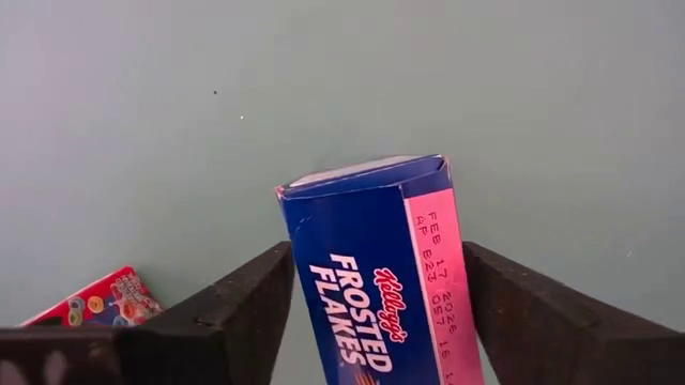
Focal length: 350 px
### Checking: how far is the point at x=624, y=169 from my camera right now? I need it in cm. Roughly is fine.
21 cm.

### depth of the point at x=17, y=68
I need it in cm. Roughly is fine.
19 cm.

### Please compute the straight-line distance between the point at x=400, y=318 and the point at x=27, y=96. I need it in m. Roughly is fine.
0.24 m.

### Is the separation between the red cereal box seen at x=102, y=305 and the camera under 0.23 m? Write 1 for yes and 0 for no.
1

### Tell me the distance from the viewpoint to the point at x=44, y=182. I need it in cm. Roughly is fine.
20 cm.

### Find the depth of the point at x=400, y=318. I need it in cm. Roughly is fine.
9 cm.

